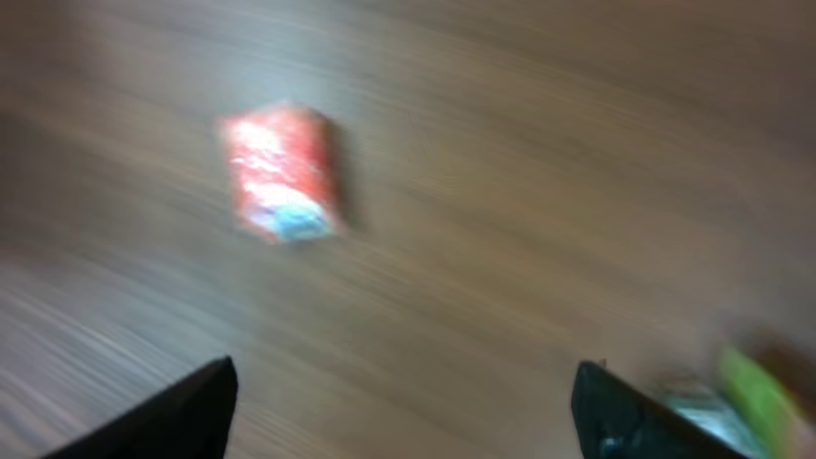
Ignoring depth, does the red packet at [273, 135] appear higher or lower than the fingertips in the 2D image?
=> higher
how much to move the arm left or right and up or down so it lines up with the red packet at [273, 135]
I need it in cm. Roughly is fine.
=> left 8 centimeters and up 2 centimeters
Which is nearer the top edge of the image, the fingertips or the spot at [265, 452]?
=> the fingertips
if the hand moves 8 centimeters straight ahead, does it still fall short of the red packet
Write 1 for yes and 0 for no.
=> 1
